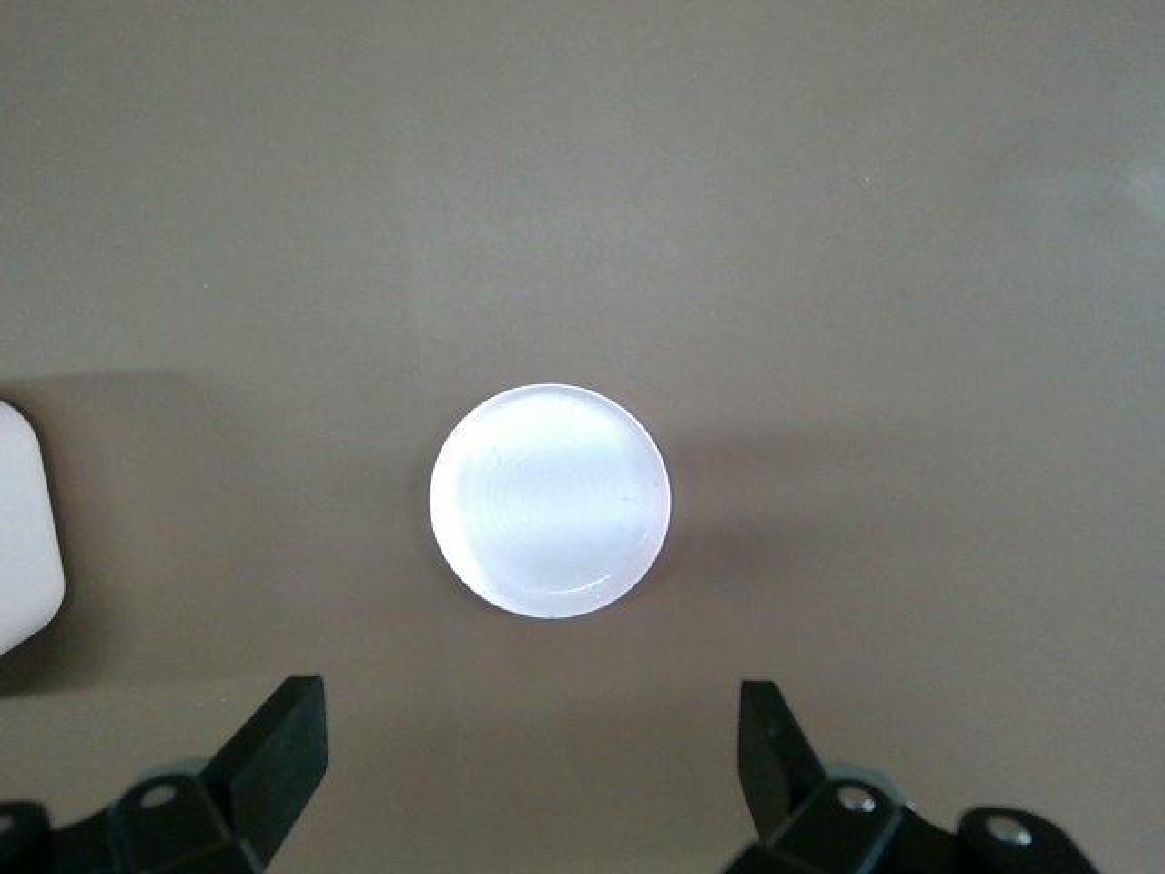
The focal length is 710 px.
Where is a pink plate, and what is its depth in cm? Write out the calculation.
Pixel: (548, 501)
Endpoints: (430, 501), (670, 501)
Size in pixels = 670 - 430 = 240 px
True size ≈ 18.6 cm
Depth = focal length · true size / size in pixels = 710 · 18.6 / 240 = 55.0 cm
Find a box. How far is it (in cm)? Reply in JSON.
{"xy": [26, 528], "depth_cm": 51.8}
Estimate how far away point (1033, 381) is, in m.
0.55
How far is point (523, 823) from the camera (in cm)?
60.1
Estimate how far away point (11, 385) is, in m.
0.55
